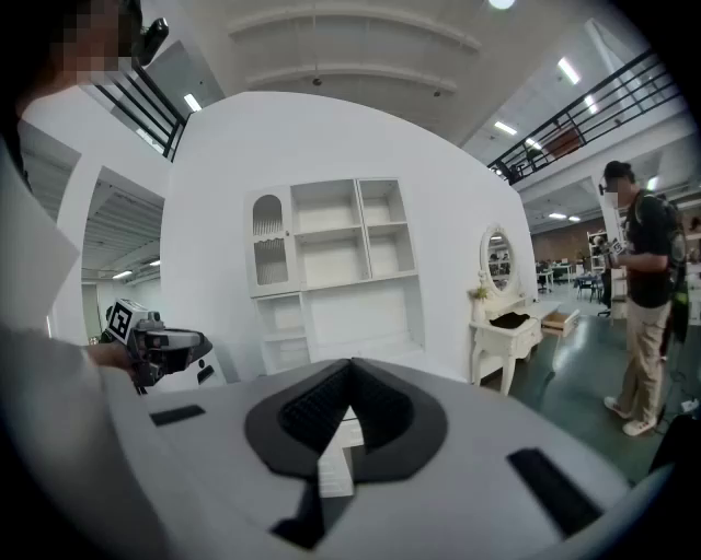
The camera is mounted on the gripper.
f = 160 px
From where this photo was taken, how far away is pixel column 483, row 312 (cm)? I'd say 115.8 centimeters.
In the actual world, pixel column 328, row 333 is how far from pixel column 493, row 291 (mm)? I get 1477 millimeters.
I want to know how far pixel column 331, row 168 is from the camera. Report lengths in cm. It's 111.7 centimeters away.
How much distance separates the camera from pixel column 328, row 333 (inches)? Maybe 44.2 inches.
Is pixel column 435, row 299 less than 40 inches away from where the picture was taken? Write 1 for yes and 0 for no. 0
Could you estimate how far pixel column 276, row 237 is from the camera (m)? Looks like 0.854 meters.
